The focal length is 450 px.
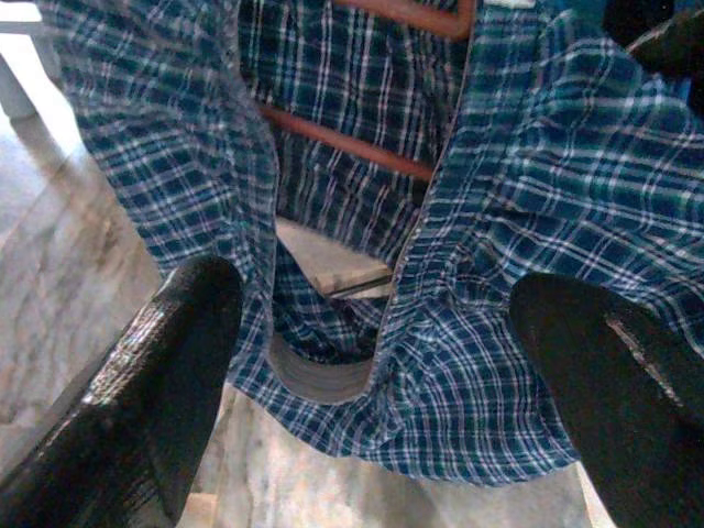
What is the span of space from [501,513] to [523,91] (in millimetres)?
751

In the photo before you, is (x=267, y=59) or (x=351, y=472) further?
(x=351, y=472)

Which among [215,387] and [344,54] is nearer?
[215,387]

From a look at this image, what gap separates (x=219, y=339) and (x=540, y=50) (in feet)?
0.43

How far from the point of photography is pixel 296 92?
0.21 metres

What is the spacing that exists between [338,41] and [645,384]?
173mm

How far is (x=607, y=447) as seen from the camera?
69 mm

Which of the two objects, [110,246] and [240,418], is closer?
[240,418]

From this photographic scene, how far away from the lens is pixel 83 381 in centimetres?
5.9

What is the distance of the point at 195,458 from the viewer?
0.08m

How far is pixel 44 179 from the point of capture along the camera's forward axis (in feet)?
3.43

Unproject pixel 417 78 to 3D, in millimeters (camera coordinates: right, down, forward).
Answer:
(25, -78, 181)

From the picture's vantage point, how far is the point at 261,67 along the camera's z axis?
20.4cm

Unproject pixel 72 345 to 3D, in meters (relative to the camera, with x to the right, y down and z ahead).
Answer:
(-0.540, 0.149, 0.841)

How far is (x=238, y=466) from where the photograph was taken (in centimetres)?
73.5

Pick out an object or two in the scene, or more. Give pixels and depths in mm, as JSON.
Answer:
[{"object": "plaid cloth", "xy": [363, 165], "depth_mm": 218}]

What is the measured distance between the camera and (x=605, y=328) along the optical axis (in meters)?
0.07

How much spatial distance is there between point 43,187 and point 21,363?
43.7 centimetres
